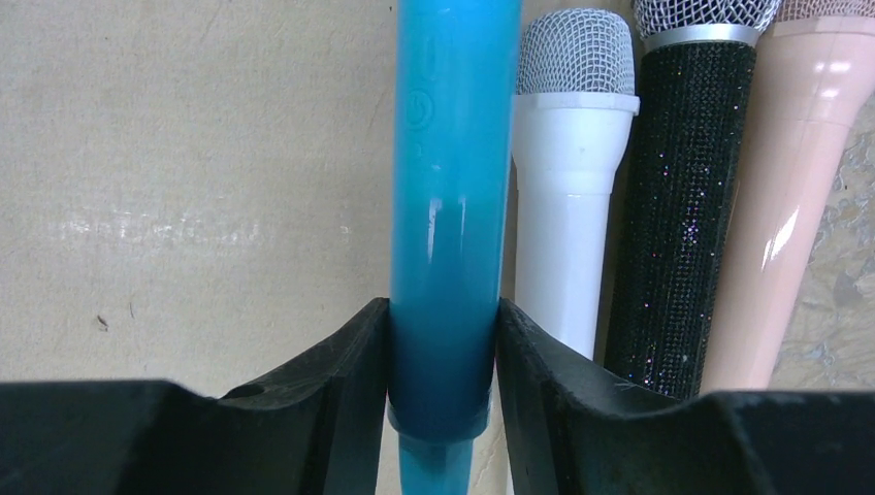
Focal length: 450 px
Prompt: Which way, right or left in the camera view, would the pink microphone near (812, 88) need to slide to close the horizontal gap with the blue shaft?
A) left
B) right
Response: A

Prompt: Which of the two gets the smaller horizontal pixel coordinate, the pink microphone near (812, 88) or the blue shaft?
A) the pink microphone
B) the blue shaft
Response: B

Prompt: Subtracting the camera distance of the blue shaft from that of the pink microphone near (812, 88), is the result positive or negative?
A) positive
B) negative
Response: A

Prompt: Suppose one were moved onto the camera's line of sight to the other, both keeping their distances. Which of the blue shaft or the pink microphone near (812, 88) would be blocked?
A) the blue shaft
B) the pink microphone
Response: B

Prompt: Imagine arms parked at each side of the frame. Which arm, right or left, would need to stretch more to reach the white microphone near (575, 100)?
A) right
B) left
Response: B

